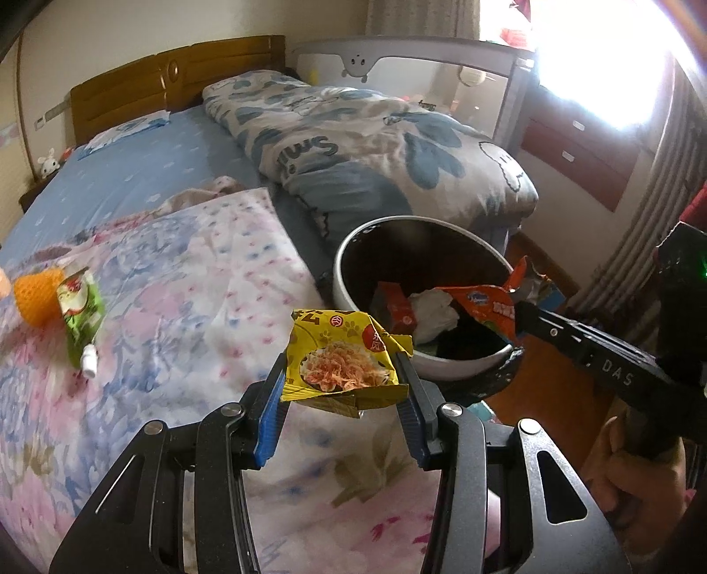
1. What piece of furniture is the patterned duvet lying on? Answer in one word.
Bed
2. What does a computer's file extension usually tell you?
The type of file
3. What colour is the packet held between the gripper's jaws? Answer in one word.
Yellow
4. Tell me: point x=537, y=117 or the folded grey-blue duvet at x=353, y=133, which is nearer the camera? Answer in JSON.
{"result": "folded grey-blue duvet at x=353, y=133"}
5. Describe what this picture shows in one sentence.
A gripper holds a small snack packet above a bed with a floral sheet, near an open bin with rubbish in it, while a second bed with a patterned duvet stands behind.
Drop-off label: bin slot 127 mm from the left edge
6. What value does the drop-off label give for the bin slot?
The label gives 127 mm.
